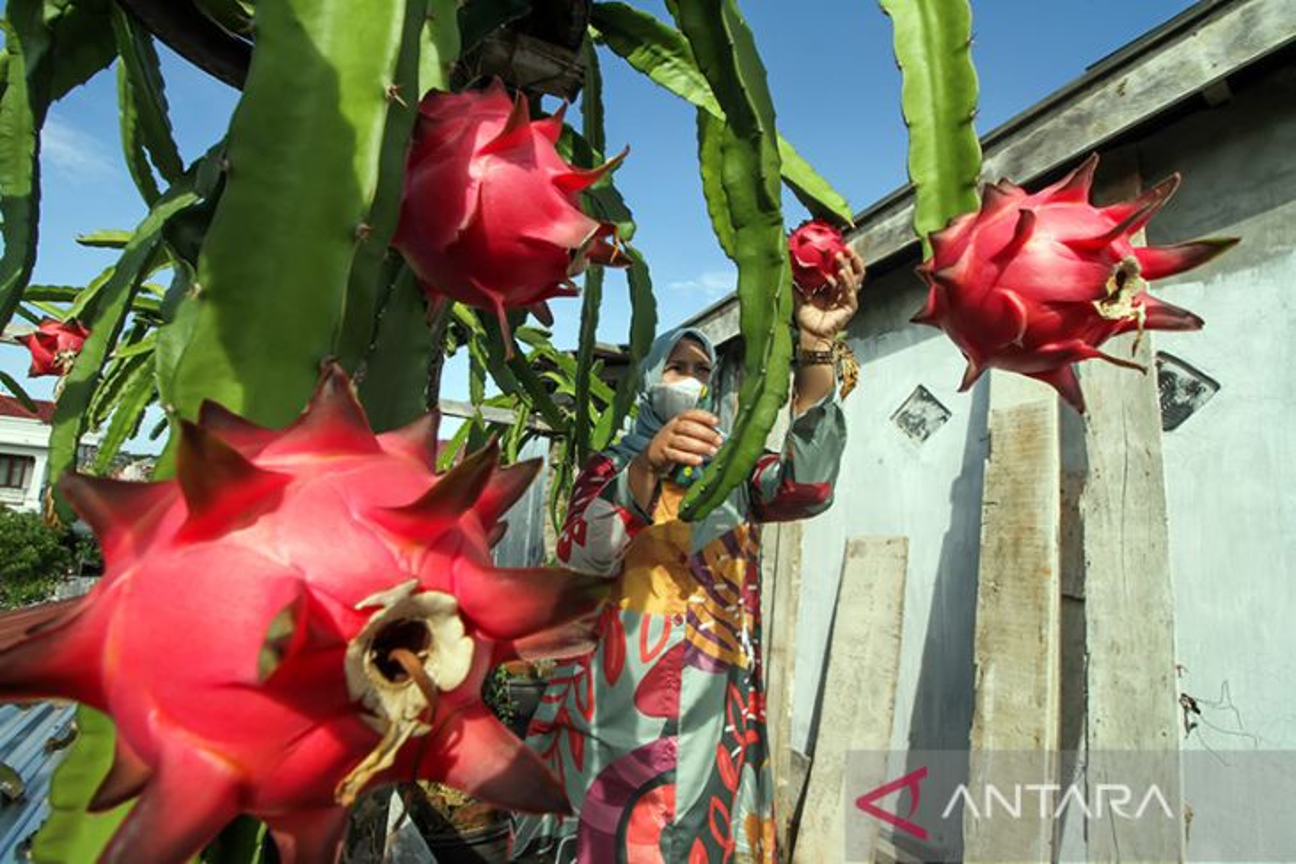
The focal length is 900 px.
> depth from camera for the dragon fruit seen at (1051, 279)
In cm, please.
Around 37.5 centimeters
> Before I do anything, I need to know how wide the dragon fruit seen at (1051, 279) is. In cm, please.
Around 9.4 centimeters
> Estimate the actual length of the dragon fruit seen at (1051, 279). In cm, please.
Around 14.0 centimeters
